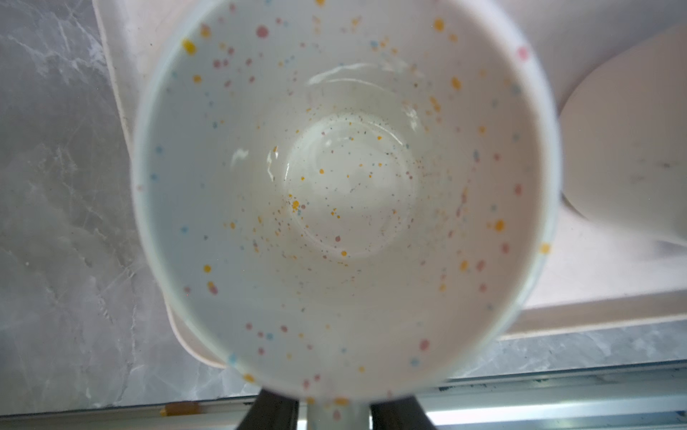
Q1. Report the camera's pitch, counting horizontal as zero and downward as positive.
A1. 82 degrees

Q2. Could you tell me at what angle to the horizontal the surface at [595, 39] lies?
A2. 1 degree

